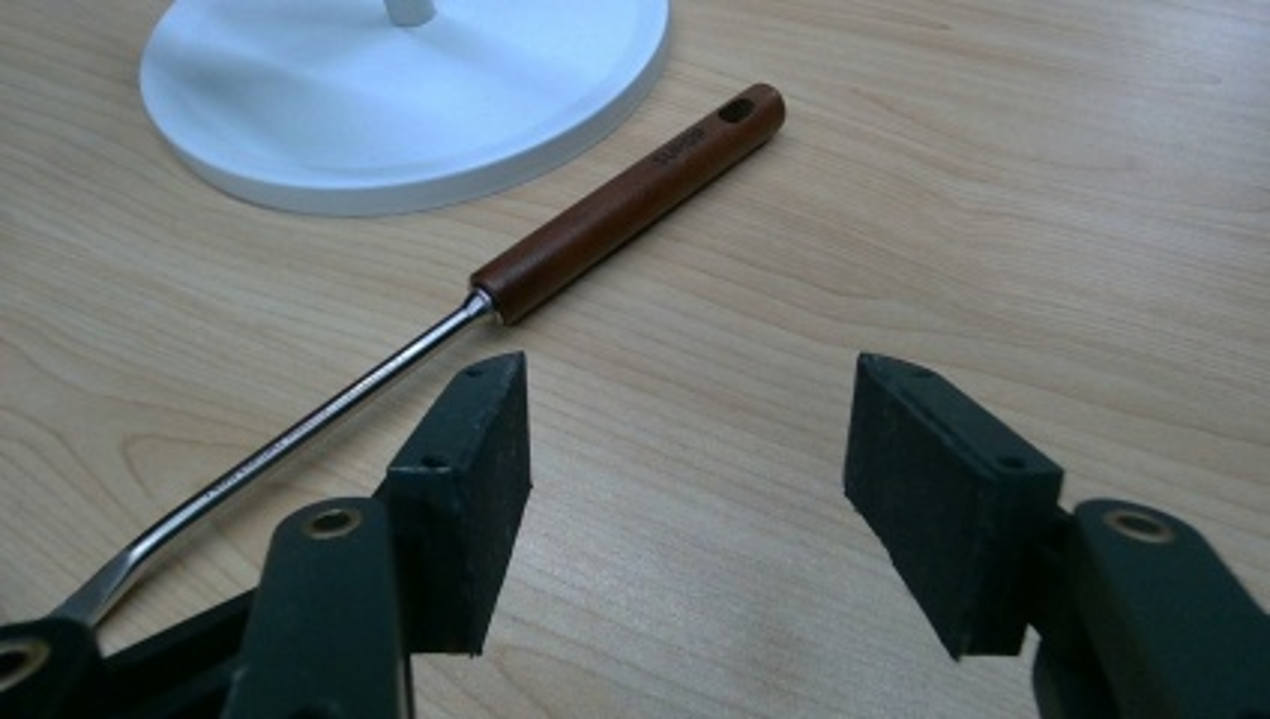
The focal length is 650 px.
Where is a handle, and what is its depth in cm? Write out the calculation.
Position in the image: (600, 223)
Opposite edges: (616, 177), (649, 223)
Apparent span = sqrt((649 - 616)^2 + (223 - 177)^2) = 57 px
Real span ≈ 1.7 cm
Distance from the camera = focal length * real span / apparent span = 650 * 1.7 / 57 = 19.4 cm
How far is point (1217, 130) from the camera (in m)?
0.226
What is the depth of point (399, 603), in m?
0.060
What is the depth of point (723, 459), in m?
0.164
